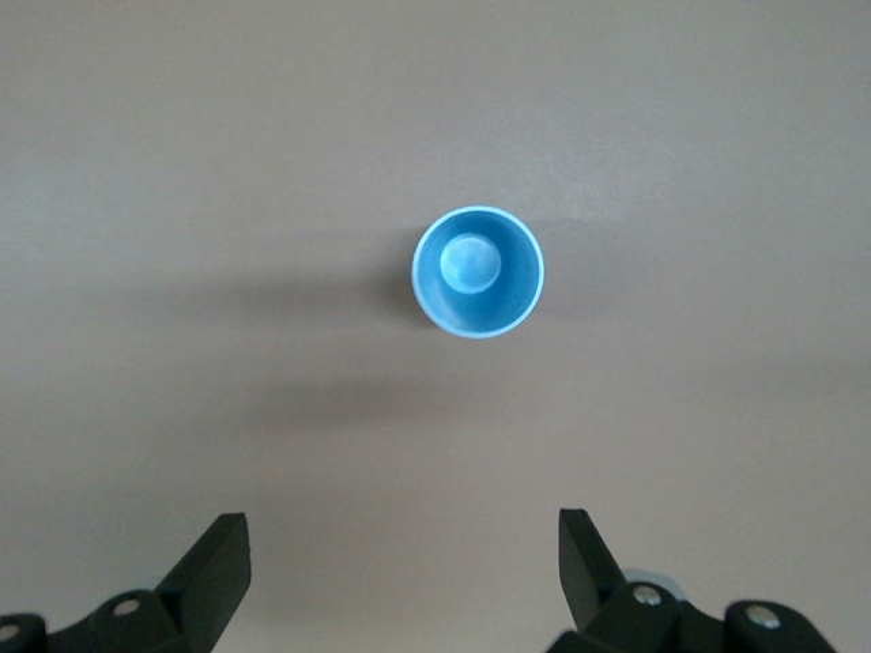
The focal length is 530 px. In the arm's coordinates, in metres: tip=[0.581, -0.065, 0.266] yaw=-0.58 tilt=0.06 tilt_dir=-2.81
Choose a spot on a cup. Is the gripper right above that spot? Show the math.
Cup: at (481, 270)
Where the gripper would land: (433, 349)
Error right in the image ≈ 0.038 m
Error up in the image ≈ 0.064 m
Image right, in the arm's axes = (cos(yaw), sin(yaw)) = (cos(-0.58), sin(-0.58)) = (0.836, -0.548)
Image up, in the arm's axes = (-sin(yaw), cos(yaw)) = (0.548, 0.836)
Move = error right * image right + error up * image up = 0.038 * (0.836, -0.548) + 0.064 * (0.548, 0.836) = (0.067, 0.033) m
Target = tip + move = (0.581, -0.065) + (0.067, 0.033) = (0.648, -0.032) m
Distance to move = sqrt(0.067^2 + 0.033^2) = 0.075 m
Lined up (within 0.02 m)? 0.075 >= 0.02, so no
